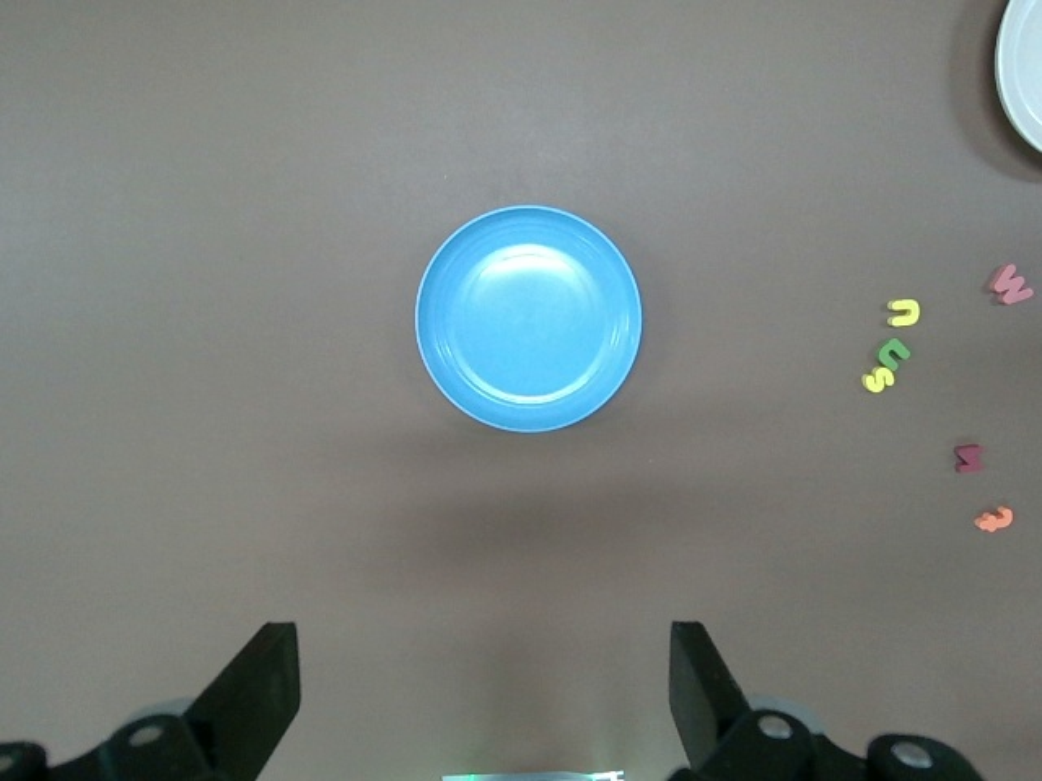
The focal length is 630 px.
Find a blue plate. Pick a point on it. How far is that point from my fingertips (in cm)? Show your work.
Where the fingertips would meet: pixel (486, 636), depth ≈ 16.4 cm
Blue plate: pixel (528, 318), depth ≈ 56.9 cm
Forward = object depth − fingertip depth = 56.9 − 16.4 = 40.5 cm
Right of the fingertips ≈ 1.2 cm
Down from the fingertips ≈ -13.4 cm
Distance = √(forward² + right² + down²) = √(40.5² + 1.2² + (-13.4)²) = 42.7 cm
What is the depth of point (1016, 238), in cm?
55.0
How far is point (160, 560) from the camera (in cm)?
63.0
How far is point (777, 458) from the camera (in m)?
0.59
